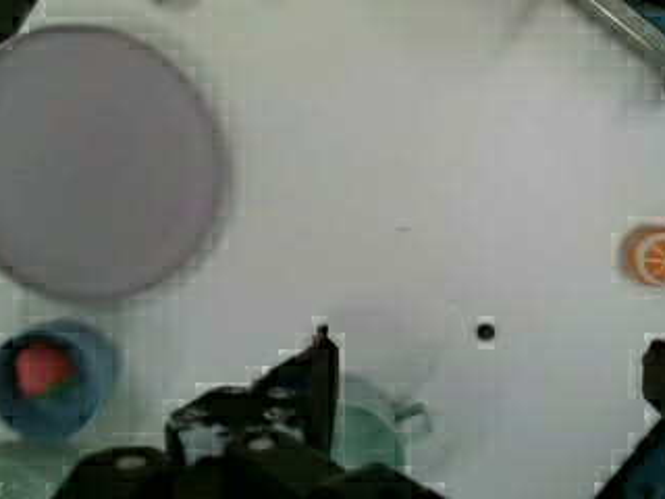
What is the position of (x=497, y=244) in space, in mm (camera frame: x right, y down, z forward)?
(136, -4, 522)

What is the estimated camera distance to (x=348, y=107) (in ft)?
1.71

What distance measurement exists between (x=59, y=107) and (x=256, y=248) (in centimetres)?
19.1

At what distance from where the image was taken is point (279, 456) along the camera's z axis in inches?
3.88

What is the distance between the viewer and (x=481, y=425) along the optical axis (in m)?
0.51

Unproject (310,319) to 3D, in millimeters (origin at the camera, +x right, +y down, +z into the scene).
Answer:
(-17, 56, 520)

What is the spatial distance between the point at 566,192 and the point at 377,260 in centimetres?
16.7

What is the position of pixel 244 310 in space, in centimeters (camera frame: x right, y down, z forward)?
(-7.1, 4.9, 51.8)

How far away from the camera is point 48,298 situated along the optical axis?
1.720 feet

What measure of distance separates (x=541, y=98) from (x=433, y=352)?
22.6cm

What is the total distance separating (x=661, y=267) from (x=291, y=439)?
0.48m

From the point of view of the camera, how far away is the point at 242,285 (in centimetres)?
51.8

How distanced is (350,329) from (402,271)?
0.06 metres

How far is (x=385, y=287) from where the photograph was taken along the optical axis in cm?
52.3

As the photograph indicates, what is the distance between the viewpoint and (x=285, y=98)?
52.4cm

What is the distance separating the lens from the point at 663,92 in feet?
1.69

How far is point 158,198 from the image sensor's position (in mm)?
515

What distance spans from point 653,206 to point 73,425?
19.34 inches
